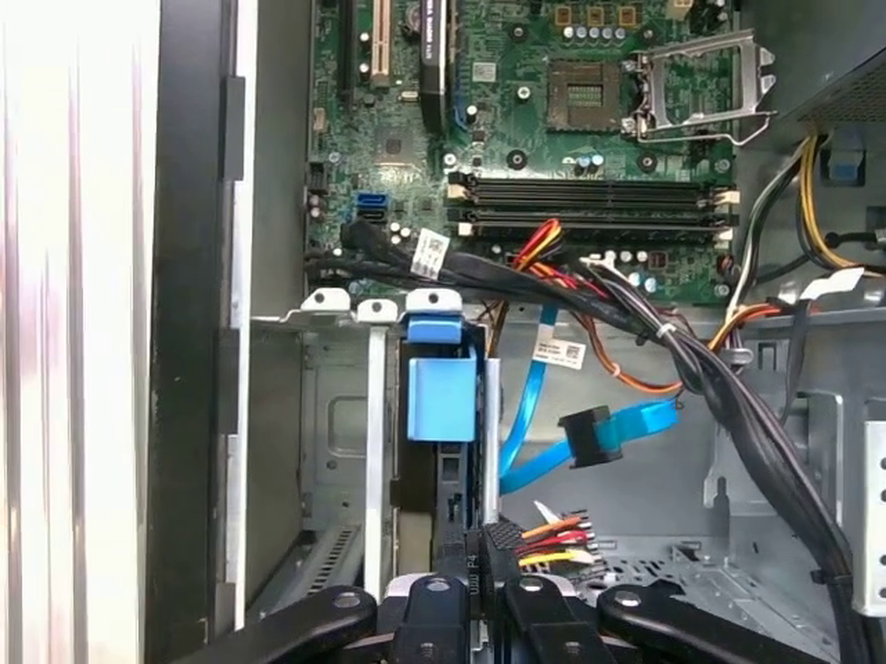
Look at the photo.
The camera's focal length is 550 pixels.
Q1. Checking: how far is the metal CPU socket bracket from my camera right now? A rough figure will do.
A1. about 31 centimeters

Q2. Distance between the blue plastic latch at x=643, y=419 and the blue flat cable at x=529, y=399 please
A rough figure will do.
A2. about 8 centimeters

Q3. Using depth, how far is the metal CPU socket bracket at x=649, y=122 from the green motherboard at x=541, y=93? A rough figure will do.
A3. about 6 centimeters

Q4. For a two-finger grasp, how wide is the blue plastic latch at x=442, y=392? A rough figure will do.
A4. about 2 centimeters

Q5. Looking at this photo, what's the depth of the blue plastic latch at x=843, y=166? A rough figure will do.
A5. about 32 centimeters

